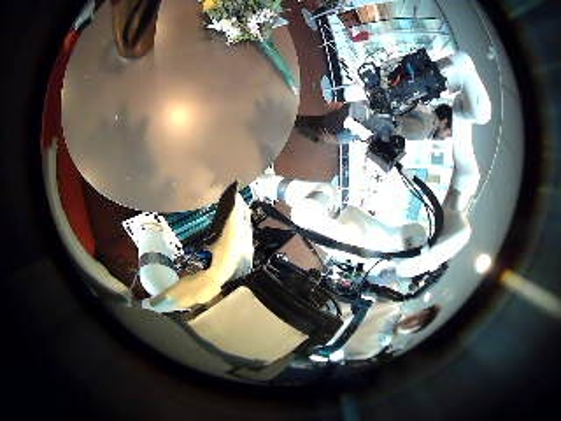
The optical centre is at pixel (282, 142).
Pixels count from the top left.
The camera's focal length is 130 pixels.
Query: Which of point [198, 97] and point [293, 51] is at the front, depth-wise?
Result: point [198, 97]
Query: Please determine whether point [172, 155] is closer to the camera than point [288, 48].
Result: yes
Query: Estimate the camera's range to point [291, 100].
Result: about 563 mm
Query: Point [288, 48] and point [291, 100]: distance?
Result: about 261 mm
